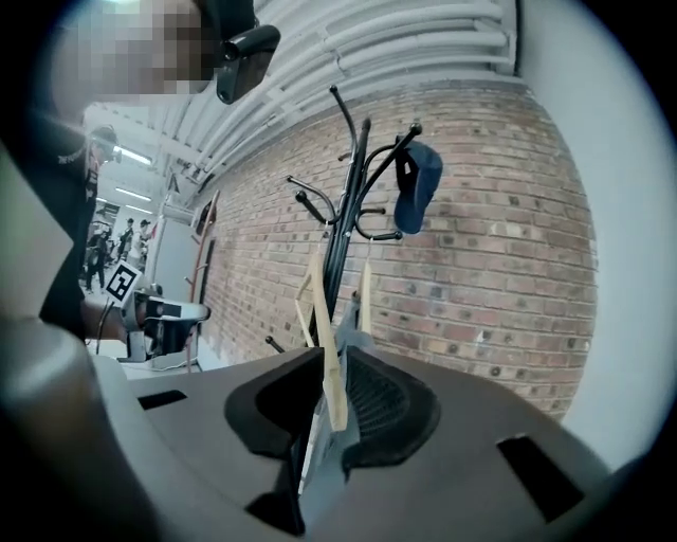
Operator: Identify the one closer to the camera: the surface at (248, 285) or the surface at (433, 281).
Robot: surface at (433, 281)
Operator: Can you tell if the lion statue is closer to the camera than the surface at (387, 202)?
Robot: not found
Operator: what is distance of the surface at (220, 297) to the camera
[mm] Leave out the unit.
Robot: 1206
